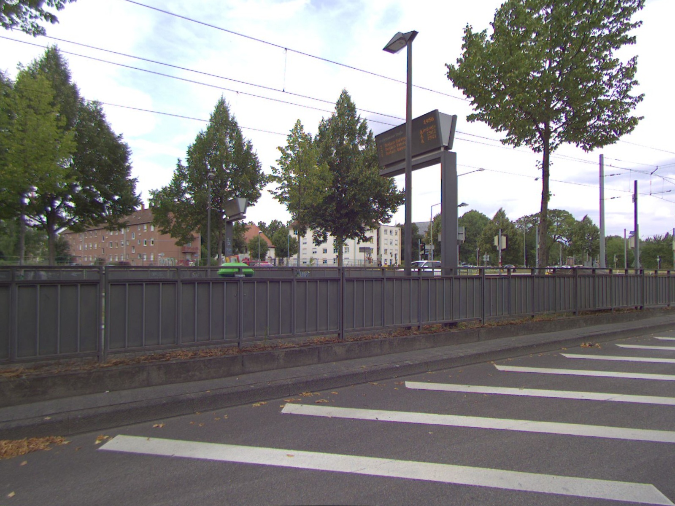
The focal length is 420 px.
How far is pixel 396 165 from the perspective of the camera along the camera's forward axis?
25.7 feet

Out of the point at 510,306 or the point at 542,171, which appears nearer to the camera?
the point at 510,306

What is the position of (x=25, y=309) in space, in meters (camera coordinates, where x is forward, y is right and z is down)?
(3.76, -2.88, 0.50)

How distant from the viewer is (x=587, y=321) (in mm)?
8576

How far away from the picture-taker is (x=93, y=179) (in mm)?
23189

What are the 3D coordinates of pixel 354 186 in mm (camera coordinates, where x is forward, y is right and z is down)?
(30347, 1207, -4667)

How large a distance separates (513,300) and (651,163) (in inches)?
1058

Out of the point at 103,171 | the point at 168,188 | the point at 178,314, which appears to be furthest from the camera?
the point at 168,188

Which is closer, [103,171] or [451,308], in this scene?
[451,308]

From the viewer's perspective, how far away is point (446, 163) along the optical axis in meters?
6.95

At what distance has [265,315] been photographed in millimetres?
5031

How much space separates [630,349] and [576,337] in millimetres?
812

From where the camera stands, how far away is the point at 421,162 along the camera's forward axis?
7.43 metres

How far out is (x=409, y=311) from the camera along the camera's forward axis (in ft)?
20.6

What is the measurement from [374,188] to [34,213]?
2129cm

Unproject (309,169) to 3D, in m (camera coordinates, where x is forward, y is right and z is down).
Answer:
(17.50, -1.17, -3.39)

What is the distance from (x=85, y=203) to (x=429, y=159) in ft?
73.0

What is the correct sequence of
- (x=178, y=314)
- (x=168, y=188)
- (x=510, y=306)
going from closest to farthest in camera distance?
(x=178, y=314)
(x=510, y=306)
(x=168, y=188)

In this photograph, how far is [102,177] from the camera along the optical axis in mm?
23260

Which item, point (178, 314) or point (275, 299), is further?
point (275, 299)

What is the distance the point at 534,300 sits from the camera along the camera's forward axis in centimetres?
795

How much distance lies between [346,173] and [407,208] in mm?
25819

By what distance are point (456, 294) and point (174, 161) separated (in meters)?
24.9
